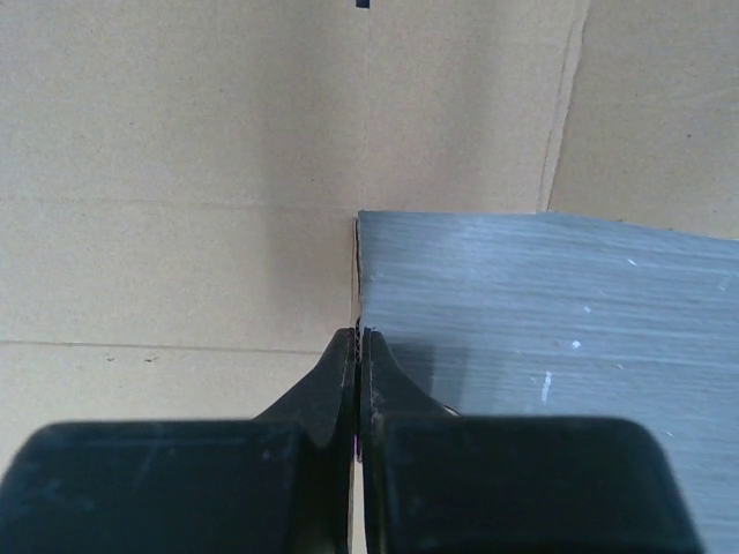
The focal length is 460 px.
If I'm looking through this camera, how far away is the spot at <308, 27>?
The estimated depth of the spot at <308, 27> from the camera is 139 mm.
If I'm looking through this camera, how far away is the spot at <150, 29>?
The spot at <150, 29> lies at roughly 137 mm from the camera.
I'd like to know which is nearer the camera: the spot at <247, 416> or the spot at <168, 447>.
In the comparison between the spot at <247, 416> and the spot at <168, 447>, the closer to the camera is the spot at <168, 447>.
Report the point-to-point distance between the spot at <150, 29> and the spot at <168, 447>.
The segment joining the spot at <150, 29> and the spot at <168, 447> has a length of 146 mm.
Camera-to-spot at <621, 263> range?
The camera is separated from the spot at <621, 263> by 180 mm.
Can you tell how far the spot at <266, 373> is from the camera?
From where the picture was taken, the spot at <266, 373> is about 196 mm away.
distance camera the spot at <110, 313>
The camera sees the spot at <110, 313> at a depth of 180 mm.
